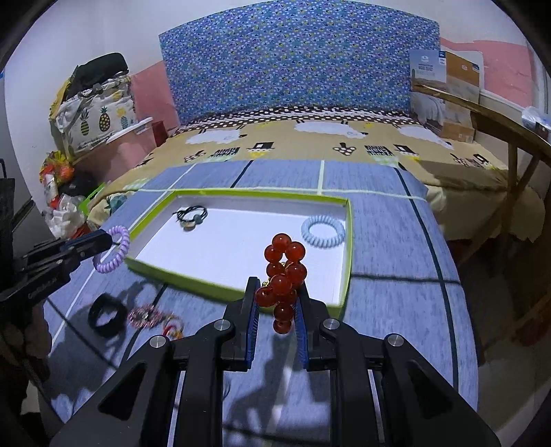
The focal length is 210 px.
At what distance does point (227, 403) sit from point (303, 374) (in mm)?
66

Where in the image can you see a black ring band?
[106, 315]

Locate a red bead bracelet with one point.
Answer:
(283, 275)

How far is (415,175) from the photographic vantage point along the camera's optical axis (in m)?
0.48

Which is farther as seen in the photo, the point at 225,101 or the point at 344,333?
the point at 225,101

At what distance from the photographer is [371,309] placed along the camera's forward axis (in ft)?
0.57

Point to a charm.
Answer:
(191,215)

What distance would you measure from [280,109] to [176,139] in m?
0.67

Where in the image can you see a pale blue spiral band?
[322, 231]

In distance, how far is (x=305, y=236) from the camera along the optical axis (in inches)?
9.96

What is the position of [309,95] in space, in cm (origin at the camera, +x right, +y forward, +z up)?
(23.1, 116.3, 87.8)

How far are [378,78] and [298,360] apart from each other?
1521 millimetres

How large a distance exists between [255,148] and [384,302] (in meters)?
0.69

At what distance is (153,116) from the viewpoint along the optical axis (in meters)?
1.29

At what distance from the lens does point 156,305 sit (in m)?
0.20

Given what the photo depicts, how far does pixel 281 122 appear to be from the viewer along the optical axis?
1023 mm

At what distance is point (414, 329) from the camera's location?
14.8 cm

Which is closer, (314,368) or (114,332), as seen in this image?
(314,368)

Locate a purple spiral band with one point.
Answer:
[115, 249]

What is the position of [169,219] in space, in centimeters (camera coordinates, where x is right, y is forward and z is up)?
(-17.3, 32.2, 1.9)

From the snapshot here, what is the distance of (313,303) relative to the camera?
0.311ft

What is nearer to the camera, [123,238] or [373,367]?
[373,367]
